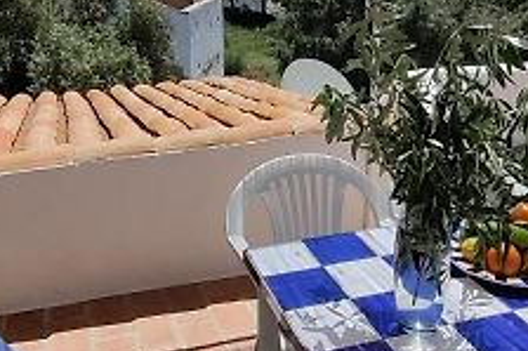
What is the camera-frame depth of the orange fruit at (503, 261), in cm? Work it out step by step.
Edges: (484, 261), (522, 261)
Real size across the view ≈ 9.0 cm
Size in pixels = 522 - 484 = 38 px
Focal length ≈ 620 px
Depth = focal length · real size / size in pixels = 620 · 9.0 / 38 = 146.8 cm
